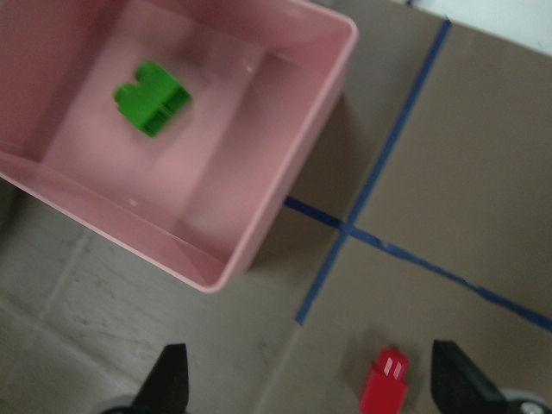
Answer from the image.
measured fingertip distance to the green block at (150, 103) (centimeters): 32
